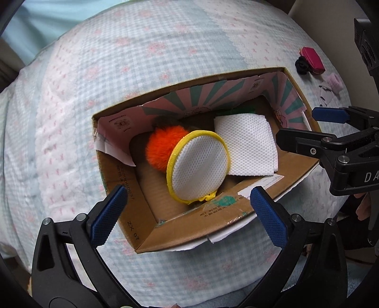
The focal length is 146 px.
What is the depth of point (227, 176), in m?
0.243
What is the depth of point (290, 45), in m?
0.335
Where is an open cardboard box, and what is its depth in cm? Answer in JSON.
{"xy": [180, 225], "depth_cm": 16.9}
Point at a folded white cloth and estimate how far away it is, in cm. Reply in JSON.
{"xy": [246, 144], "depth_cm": 21.5}
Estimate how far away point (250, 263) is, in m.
0.210
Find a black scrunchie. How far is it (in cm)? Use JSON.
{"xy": [302, 65], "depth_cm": 28.0}
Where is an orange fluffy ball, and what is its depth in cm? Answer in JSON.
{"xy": [163, 147], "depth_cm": 18.6}
